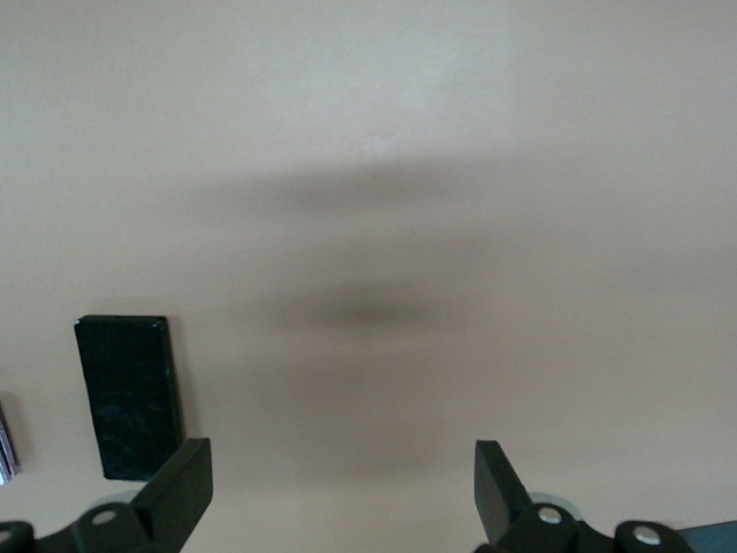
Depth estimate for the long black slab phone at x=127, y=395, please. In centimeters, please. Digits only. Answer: 37.3
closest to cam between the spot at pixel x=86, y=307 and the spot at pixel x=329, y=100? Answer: spot at pixel x=329, y=100
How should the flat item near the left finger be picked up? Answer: Grip it gently by its long edges so its glossy face doesn't get scratched.
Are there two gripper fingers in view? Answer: Yes, two
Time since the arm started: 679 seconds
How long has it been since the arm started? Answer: 679 seconds
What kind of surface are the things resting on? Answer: A plain, pale, smooth surface
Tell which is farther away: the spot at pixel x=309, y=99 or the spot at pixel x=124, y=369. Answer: spot at pixel x=124, y=369
